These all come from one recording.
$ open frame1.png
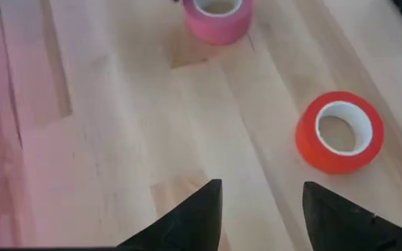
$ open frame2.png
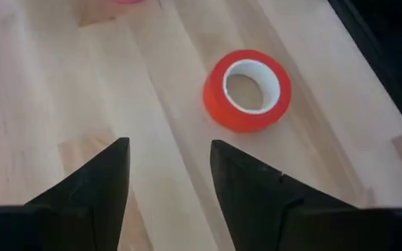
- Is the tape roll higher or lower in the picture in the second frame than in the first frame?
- higher
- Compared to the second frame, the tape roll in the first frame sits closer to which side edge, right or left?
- right
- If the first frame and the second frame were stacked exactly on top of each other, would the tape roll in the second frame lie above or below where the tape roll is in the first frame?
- above
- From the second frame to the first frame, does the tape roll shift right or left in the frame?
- right
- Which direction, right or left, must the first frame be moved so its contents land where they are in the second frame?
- left
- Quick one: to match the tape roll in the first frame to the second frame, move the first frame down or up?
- up
